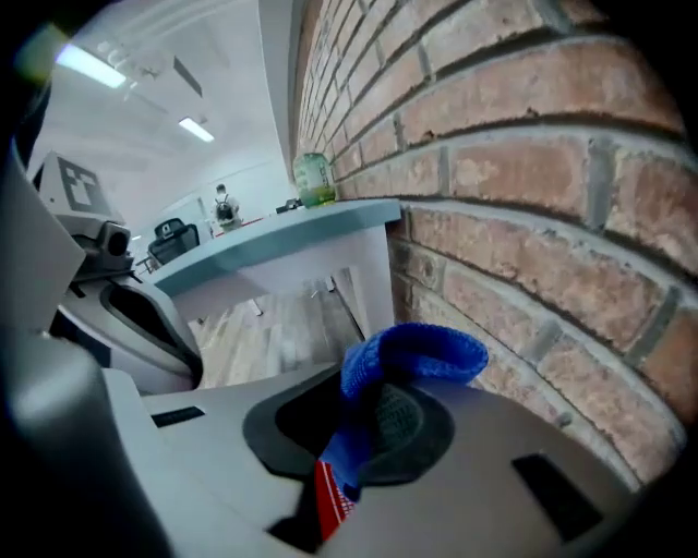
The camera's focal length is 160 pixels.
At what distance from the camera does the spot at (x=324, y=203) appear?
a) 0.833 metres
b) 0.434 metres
b)
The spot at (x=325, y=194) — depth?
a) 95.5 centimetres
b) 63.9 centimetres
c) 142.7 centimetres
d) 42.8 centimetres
d)
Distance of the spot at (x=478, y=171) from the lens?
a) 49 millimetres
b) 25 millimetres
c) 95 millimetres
c)
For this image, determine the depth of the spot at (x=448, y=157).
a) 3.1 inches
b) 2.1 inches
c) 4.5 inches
c)
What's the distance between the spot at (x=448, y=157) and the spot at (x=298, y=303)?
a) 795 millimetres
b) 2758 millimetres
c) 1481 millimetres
c)
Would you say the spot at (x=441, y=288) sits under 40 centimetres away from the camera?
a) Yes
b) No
a)
